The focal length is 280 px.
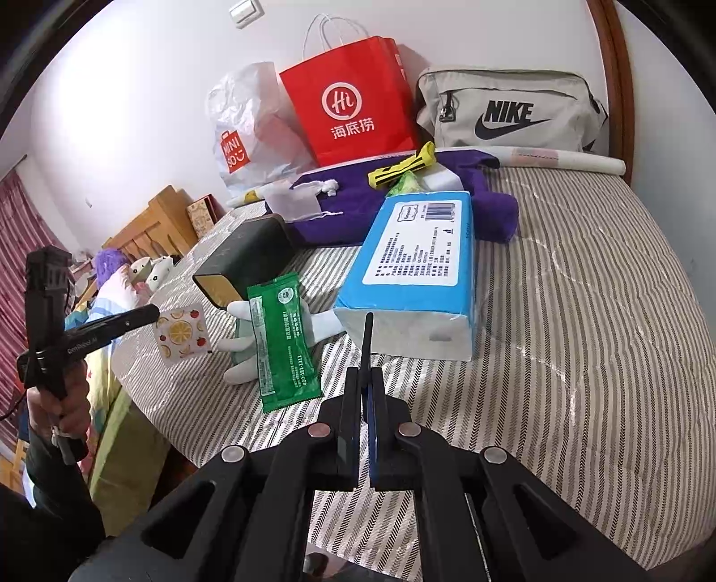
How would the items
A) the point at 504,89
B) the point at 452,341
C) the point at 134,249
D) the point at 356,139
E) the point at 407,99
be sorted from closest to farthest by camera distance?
1. the point at 452,341
2. the point at 504,89
3. the point at 407,99
4. the point at 356,139
5. the point at 134,249

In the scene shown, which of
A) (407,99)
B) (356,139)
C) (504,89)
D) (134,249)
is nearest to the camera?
(504,89)

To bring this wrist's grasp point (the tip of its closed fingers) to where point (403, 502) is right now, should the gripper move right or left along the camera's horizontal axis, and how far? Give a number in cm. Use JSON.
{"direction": "right", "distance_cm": 2.3}

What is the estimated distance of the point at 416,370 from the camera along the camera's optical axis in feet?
0.64

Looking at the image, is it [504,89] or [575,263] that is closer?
[575,263]

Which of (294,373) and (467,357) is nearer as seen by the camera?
(467,357)

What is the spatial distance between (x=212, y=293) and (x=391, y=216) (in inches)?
9.26

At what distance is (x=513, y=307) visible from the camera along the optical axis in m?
0.20

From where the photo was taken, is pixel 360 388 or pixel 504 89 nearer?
pixel 360 388

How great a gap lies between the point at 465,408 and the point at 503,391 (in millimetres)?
29

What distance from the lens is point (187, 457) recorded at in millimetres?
193

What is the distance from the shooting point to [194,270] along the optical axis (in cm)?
47.3

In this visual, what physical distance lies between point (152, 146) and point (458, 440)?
1306mm

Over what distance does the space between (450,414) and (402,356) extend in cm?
5.8

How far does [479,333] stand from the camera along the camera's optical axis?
0.20 metres

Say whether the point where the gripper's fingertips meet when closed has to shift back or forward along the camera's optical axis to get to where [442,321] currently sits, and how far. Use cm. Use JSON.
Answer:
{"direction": "forward", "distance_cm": 2.9}

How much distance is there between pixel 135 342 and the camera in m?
0.37

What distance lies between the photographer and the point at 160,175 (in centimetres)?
84.2

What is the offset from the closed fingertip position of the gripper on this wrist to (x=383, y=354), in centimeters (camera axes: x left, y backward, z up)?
(-1.5, -8.4, -0.4)

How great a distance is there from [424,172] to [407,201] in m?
0.13

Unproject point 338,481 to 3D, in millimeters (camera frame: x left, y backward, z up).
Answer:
(7, -65, -50)

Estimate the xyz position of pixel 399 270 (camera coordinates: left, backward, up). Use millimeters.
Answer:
(-24, -185, 22)

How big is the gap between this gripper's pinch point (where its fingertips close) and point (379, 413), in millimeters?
43

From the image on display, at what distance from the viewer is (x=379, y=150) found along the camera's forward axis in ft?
1.66

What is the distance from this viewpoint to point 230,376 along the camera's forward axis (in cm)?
23.4

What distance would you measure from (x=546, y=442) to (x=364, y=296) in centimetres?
15.5

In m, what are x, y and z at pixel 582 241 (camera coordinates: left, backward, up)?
(-0.241, -0.227, 0.069)
